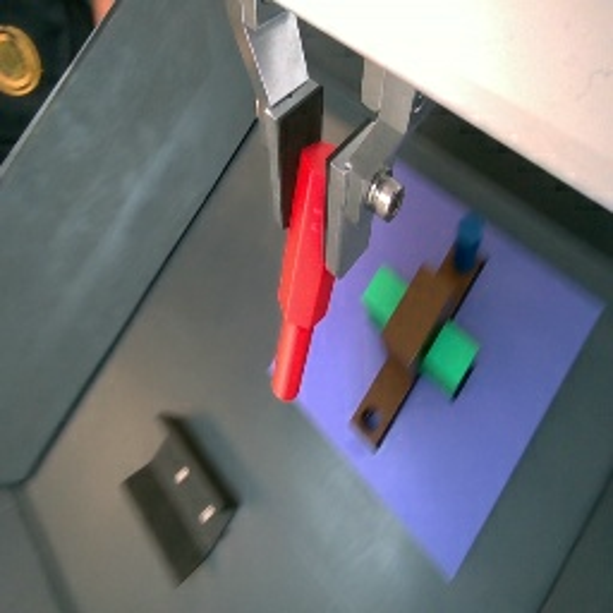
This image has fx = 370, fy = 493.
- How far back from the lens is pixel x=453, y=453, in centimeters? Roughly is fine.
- 34 centimetres
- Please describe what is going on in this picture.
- Metal gripper jaws hold a red piece with a narrow rounded end inside a dark grey bin. Below it, a brown part with a hole sits over a green piece on a purple sheet, with a blue peg at one end. A dark angled bracket lies off to the side on the grey surface.
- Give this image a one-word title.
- Gripping
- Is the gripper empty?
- No, something is held between its jaws.
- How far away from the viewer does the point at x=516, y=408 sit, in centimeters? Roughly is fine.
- 34 centimetres
